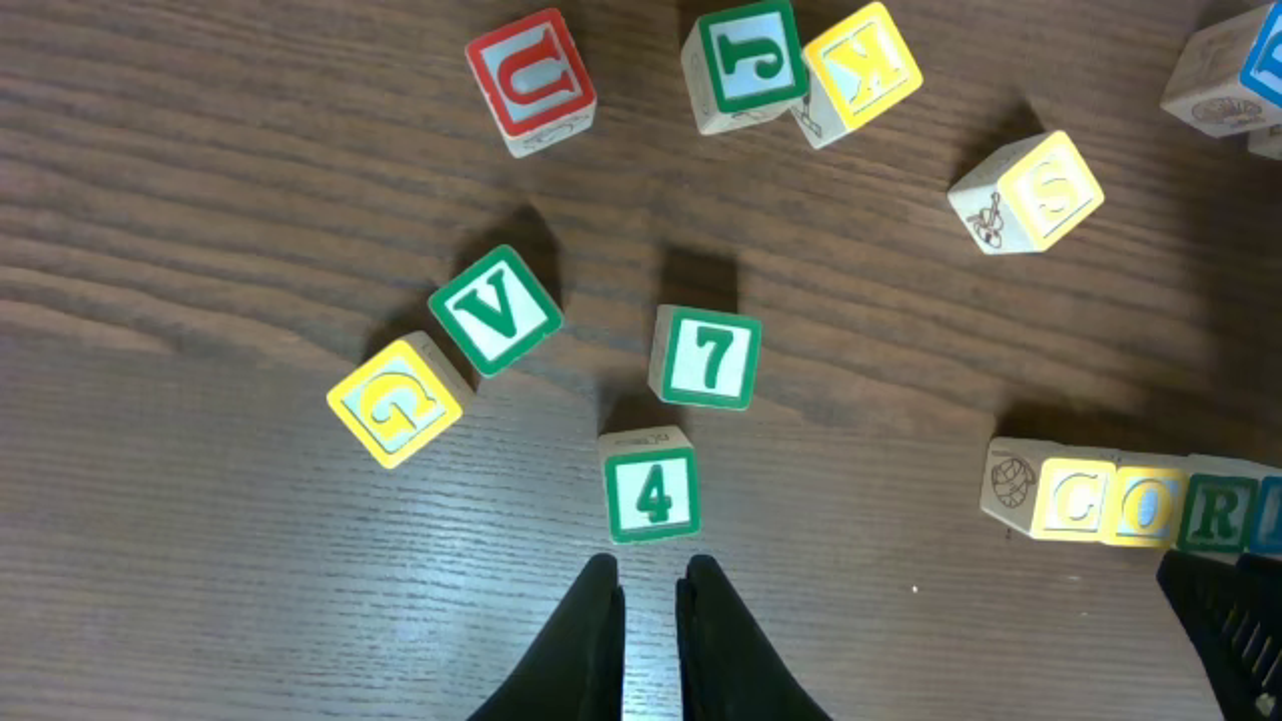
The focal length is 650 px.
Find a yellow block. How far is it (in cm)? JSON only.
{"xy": [862, 61], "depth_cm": 20.2}
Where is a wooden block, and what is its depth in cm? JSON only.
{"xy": [523, 59], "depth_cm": 18.9}
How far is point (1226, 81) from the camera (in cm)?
22.4
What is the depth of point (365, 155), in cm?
21.5
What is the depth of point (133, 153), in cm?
20.6
